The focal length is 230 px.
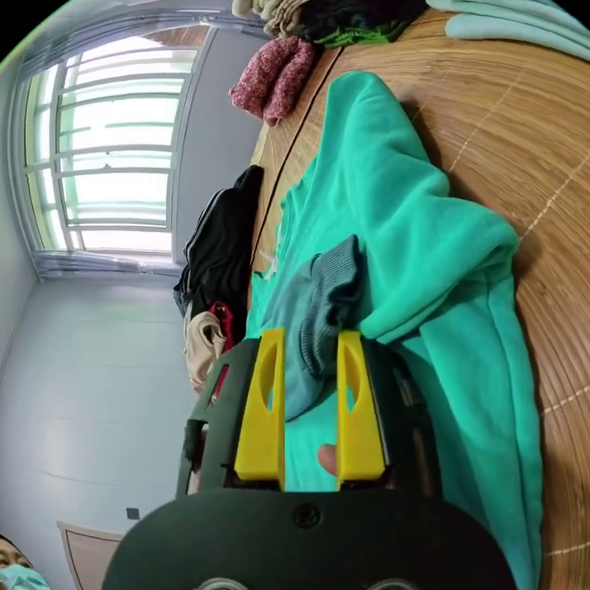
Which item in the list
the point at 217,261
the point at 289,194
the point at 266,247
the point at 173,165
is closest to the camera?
the point at 289,194

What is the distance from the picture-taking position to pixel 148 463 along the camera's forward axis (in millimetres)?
1831

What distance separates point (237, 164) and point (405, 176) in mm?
2928

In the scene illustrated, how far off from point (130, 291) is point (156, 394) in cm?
176.1

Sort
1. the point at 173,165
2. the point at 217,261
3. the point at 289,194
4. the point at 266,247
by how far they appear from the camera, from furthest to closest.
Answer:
the point at 173,165 → the point at 217,261 → the point at 266,247 → the point at 289,194

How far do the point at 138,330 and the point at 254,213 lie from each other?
2.838 metres

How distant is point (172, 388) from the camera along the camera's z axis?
2564 millimetres

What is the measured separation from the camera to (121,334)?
8.977 feet

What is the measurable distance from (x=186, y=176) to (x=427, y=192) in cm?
317.1

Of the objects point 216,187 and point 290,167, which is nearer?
point 290,167

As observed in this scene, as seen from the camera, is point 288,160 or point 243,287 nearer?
point 288,160

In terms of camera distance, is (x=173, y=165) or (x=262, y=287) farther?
(x=173, y=165)

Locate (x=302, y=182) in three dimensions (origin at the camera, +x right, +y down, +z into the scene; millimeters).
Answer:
(13, -255, 494)

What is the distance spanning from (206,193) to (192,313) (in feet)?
7.332

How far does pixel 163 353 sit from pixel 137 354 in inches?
14.57

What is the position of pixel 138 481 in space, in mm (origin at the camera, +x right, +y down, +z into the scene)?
(-1830, 1941, 1640)

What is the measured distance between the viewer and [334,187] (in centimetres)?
32.8

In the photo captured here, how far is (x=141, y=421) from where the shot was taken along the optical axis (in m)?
2.130

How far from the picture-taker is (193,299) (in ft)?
3.845

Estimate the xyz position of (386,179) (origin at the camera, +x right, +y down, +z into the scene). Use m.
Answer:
(0.068, -0.092, 0.162)

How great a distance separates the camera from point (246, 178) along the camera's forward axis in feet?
3.648

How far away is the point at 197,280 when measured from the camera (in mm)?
1144

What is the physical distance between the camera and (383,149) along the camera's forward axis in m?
0.166
